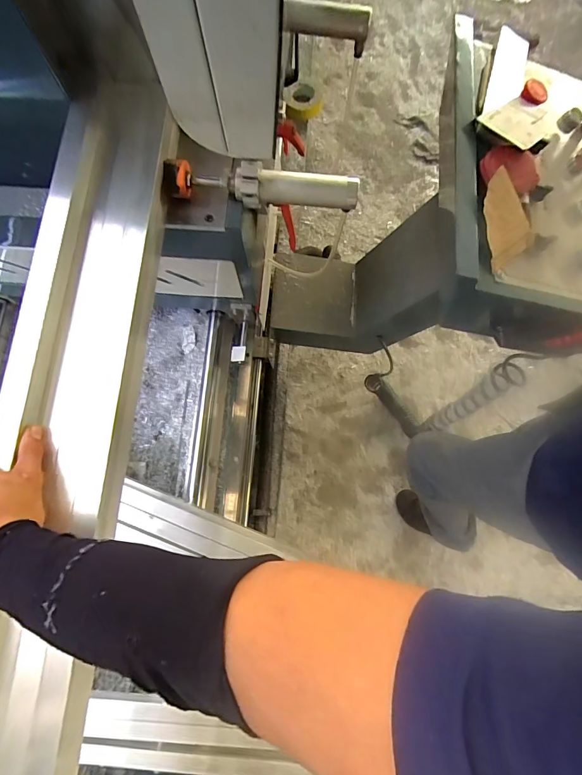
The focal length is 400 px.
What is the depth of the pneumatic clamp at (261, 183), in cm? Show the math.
Opposite edges: (164, 183), (359, 188)
Actual size ~ 23.3 cm
Size in pixels = sqrt((359 - 164)**2 + (188 - 183)**2) = 195 px
Distance from the camera = focal length * actual size / size in pixels = 400 * 23.3 / 195 = 47.8 cm
